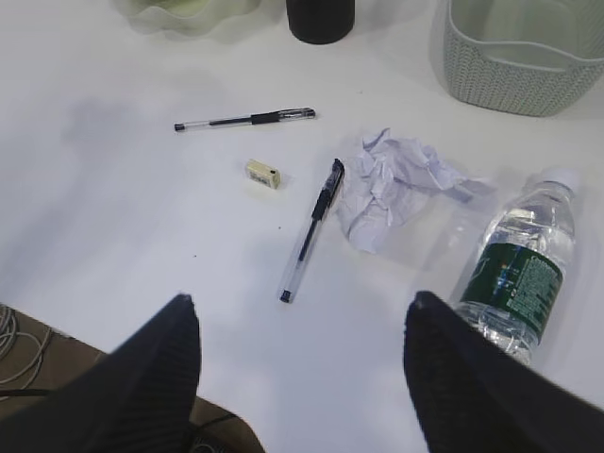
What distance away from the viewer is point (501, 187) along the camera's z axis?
1.431 ft

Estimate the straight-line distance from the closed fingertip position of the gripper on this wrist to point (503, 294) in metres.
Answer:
0.26

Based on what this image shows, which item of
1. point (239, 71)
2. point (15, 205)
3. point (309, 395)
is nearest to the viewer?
point (309, 395)

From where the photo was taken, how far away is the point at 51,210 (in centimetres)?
46.8

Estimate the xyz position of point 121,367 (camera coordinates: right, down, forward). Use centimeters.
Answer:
(-3.2, 2.8, 8.2)

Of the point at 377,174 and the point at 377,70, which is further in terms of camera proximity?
the point at 377,70

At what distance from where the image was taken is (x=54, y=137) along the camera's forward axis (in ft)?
1.68

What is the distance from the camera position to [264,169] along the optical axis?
0.44 m

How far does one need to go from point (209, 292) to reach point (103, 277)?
0.334 feet

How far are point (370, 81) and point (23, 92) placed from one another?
1.326 ft

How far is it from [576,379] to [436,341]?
1.082 ft

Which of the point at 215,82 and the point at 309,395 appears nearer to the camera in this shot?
the point at 309,395

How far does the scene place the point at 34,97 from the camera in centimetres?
54.3

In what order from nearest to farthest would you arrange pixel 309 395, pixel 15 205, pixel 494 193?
pixel 309 395
pixel 494 193
pixel 15 205

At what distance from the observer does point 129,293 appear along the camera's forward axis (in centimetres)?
41.8

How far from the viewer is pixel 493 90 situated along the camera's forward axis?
44.5 centimetres

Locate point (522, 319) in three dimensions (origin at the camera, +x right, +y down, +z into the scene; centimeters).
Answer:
(15.1, 7.7, 32.2)

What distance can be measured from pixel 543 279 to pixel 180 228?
1.023 feet

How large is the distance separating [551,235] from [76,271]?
40.8 centimetres

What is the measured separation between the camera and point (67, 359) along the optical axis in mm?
1157

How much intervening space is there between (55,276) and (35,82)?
10.20 inches

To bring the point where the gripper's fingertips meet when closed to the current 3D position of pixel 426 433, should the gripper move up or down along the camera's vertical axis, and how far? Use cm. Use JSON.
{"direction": "down", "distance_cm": 2.5}

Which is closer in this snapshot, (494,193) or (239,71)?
(494,193)

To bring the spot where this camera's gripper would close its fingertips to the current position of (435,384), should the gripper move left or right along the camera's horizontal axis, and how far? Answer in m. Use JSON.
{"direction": "right", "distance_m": 0.029}

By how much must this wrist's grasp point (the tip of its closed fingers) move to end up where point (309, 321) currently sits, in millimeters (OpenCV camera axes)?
(6, 70, 271)

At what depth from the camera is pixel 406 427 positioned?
348 mm

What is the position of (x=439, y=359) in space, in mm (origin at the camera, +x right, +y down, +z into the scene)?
(28, 31, 95)
